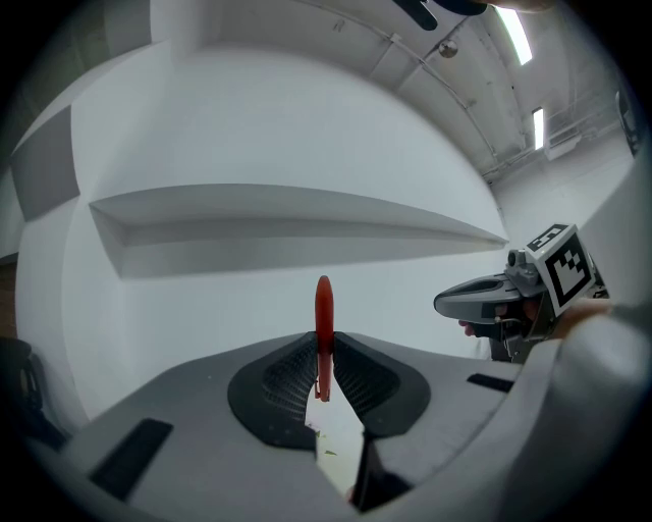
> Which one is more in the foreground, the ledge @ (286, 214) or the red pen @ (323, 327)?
the red pen
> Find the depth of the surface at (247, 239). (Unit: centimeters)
about 38.8 centimeters
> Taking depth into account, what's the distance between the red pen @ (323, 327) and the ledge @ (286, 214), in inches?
about 14.6 inches
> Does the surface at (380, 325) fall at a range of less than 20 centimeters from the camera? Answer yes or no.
no
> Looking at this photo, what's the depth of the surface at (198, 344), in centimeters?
about 28.4 centimeters
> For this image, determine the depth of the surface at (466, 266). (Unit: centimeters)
about 90.3 centimeters
